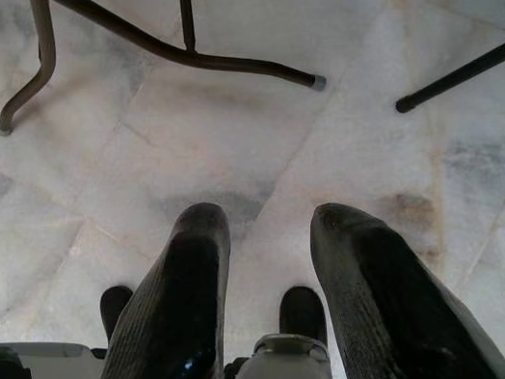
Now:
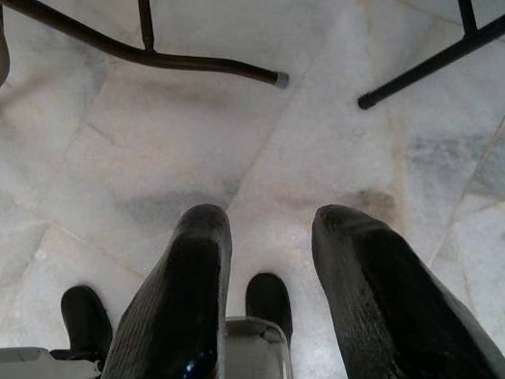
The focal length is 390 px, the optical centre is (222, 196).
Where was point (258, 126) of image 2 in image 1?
[294, 128]
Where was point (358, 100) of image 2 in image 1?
[396, 104]
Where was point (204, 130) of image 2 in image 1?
[239, 132]
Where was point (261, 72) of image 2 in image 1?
[298, 75]
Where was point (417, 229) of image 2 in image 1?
[457, 234]
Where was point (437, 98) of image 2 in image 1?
[477, 102]
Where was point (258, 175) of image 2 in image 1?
[293, 176]
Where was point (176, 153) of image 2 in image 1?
[211, 154]
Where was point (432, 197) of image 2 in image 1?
[472, 202]
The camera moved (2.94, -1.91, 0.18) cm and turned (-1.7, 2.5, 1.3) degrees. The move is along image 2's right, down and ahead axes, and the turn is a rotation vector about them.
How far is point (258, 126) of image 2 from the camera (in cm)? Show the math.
Same point in image 1: (294, 128)
Lens distortion: small
With the camera's turn undone = (294, 128) rotated by (1.7, -2.5, -1.3) degrees = (275, 115)
Shift in x = 275 − 258 = 17 px
Pixels from centre = 275 − 222 = 53 px
Depth = (focal length × move right − pixels from centre × move ahead) / shift = (390 × 2.94 − 53 × 0.18) / 17 = (1146.6 − 9.54) / 17 = 1137.06 / 17 = 66.9 cm
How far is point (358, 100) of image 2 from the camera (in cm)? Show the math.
Same point in image 1: (396, 104)
Lens distortion: small
With the camera's turn undone = (396, 104) rotated by (1.7, -2.5, -1.3) degrees = (375, 90)
Shift in x = 375 − 358 = 17 px
Pixels from centre = 375 − 222 = 153 px
Depth = (focal length × move right − pixels from centre × move ahead) / shift = (390 × 2.94 − 153 × 0.18) / 17 = (1146.6 − 27.54) / 17 = 1119.06 / 17 = 65.8 cm
